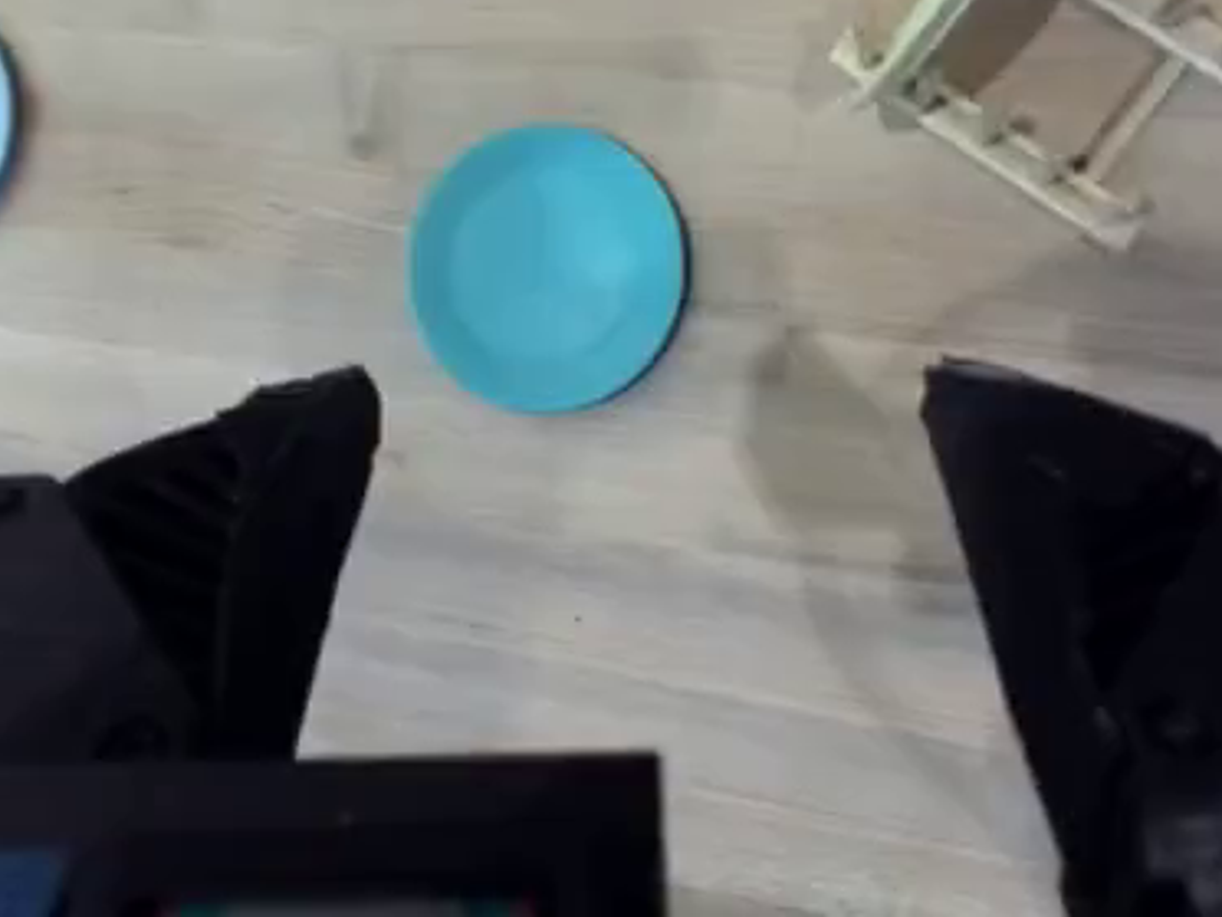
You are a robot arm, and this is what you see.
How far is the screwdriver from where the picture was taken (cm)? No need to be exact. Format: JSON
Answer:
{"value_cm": null}
